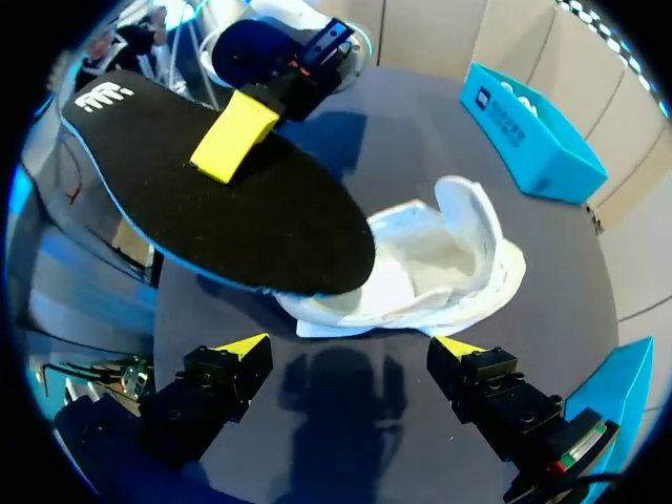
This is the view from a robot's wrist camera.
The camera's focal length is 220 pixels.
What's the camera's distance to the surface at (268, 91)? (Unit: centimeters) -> 8.2
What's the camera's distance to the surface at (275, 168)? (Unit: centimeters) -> 10.1
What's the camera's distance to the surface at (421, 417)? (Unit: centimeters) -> 19.4
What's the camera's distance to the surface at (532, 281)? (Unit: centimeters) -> 26.0
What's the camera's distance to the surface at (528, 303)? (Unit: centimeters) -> 24.6
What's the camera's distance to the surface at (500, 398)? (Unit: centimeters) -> 4.9
